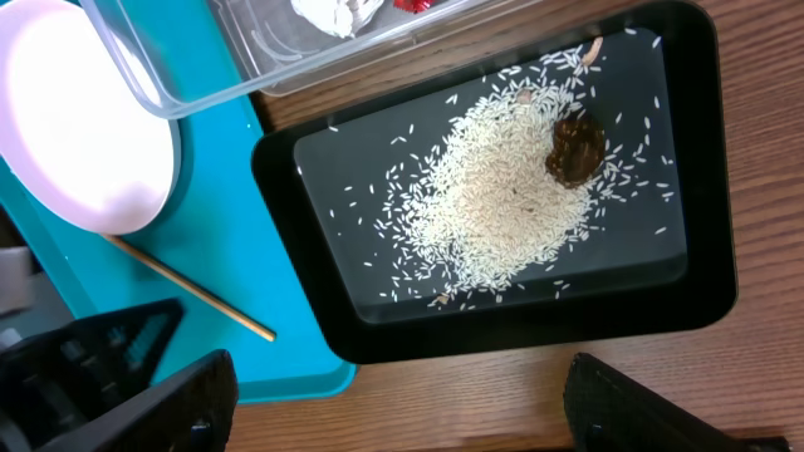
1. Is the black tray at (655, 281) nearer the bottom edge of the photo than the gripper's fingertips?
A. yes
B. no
B
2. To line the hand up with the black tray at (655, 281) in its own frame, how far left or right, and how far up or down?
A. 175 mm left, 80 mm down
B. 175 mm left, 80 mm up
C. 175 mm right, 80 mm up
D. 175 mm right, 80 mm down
D
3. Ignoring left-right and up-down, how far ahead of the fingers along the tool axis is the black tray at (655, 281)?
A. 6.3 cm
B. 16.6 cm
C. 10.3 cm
B
